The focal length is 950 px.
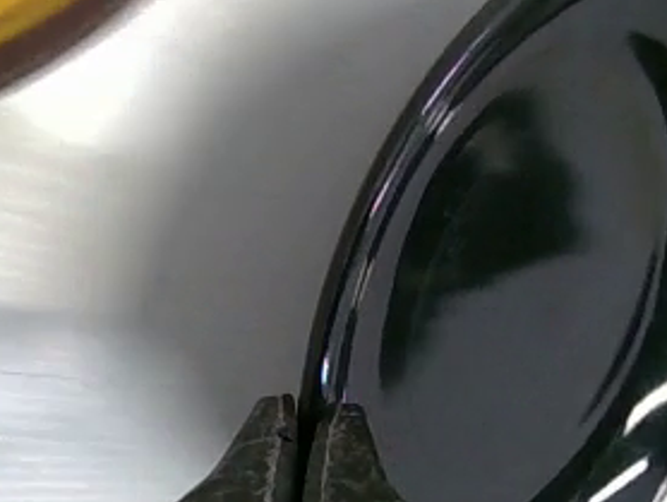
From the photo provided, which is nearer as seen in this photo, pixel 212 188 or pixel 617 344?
pixel 212 188

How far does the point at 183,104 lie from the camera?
0.528 ft

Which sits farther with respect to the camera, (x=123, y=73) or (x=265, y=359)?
(x=265, y=359)

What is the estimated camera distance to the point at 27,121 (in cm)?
14.8

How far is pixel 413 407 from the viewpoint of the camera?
185mm

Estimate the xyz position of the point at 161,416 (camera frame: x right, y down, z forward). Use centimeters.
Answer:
(-3.3, 3.2, 18.1)

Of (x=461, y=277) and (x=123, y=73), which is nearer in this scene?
(x=123, y=73)

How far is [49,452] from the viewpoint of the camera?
0.171m

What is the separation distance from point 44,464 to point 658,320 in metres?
0.143

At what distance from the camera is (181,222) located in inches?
6.63

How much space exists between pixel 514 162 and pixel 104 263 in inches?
3.09

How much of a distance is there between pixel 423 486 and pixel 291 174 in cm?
7.0

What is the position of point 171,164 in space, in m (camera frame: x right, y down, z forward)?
(-0.028, -0.015, 0.164)

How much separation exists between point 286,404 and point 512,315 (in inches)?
2.80

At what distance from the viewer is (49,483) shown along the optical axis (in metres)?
0.174

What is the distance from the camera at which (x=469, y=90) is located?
6.28 inches

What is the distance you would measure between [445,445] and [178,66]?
93mm

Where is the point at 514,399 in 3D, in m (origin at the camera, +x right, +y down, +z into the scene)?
(0.040, 0.033, 0.204)

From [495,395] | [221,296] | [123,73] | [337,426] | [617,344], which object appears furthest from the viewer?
[617,344]

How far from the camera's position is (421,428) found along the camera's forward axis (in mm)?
188

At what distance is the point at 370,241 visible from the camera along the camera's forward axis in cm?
14.0

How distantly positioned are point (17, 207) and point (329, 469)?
74 mm

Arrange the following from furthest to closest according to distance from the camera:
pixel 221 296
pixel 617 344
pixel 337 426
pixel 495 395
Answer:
pixel 617 344
pixel 495 395
pixel 221 296
pixel 337 426
